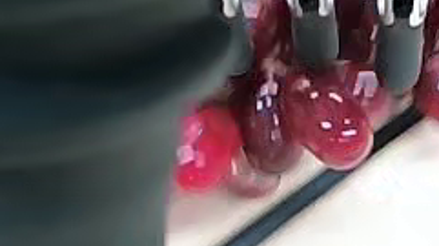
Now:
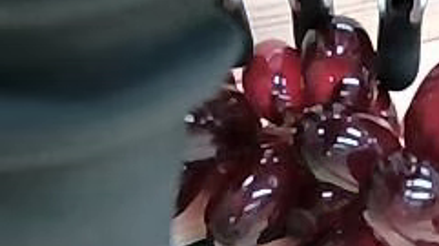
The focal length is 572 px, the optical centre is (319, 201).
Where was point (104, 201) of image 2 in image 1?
on the gripper
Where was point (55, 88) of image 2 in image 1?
on the gripper
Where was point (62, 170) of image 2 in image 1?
on the gripper
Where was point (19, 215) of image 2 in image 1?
on the gripper
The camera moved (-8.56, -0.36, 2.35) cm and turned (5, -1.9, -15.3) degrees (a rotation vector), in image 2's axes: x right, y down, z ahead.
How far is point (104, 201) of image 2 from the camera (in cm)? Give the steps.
Match in image 1: it moves with the camera, so can't triangulate
Estimated depth ≈ 5.6 cm
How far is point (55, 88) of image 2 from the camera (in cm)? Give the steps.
Match in image 1: it moves with the camera, so can't triangulate
Estimated depth ≈ 4.9 cm
